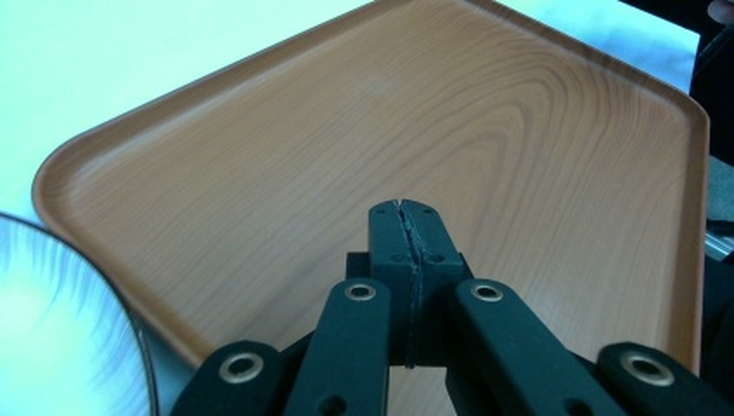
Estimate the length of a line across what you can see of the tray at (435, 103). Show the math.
Real size ≈ 36.3 cm
Edges: (37, 179), (703, 184)
Size in pixels = √((703 − 37)² + (184 − 179)²) = 666 px
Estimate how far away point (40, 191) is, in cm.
14.8
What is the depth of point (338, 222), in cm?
17.7
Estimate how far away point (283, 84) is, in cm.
23.3
